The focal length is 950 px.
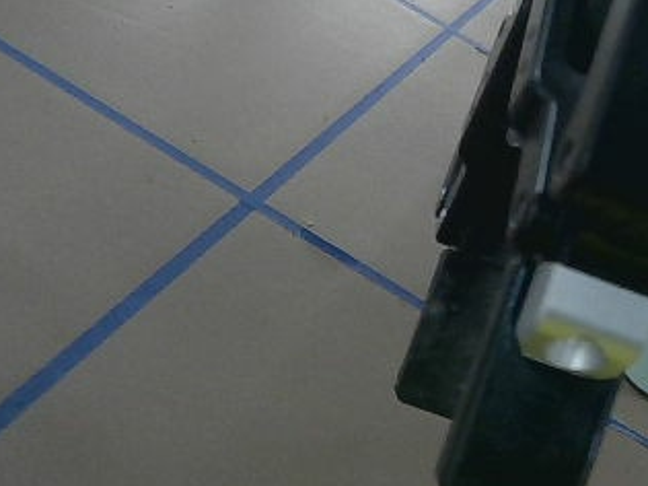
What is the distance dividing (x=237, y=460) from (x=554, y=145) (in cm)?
34.3

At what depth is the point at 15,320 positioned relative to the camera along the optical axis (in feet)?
1.571

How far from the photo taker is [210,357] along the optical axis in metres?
0.503

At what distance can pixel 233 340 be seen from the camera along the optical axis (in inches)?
20.38

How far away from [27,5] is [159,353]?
315mm

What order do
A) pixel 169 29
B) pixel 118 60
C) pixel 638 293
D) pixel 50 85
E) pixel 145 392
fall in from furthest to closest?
pixel 169 29
pixel 118 60
pixel 50 85
pixel 145 392
pixel 638 293

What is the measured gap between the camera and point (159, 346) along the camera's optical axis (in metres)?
0.496

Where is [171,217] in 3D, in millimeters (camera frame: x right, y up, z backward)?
(-87, 15, -573)

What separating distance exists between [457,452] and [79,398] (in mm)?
326

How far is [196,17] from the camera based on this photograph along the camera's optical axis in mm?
761

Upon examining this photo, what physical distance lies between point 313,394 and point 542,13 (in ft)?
1.172

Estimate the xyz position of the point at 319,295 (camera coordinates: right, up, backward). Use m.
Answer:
(-0.002, -0.031, -0.567)

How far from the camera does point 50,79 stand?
63.2 centimetres

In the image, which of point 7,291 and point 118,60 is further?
point 118,60

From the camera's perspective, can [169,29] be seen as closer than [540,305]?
No

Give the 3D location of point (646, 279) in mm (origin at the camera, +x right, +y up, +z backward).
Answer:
(50, -6, -144)

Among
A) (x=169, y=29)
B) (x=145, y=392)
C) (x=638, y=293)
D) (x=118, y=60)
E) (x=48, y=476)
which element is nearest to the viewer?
(x=638, y=293)

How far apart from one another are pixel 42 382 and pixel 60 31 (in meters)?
0.306

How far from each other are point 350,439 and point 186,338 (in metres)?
0.099

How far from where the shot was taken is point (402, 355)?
554 mm

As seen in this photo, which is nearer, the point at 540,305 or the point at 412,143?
the point at 540,305

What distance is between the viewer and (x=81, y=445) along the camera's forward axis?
0.439 metres

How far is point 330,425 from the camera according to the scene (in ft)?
1.628
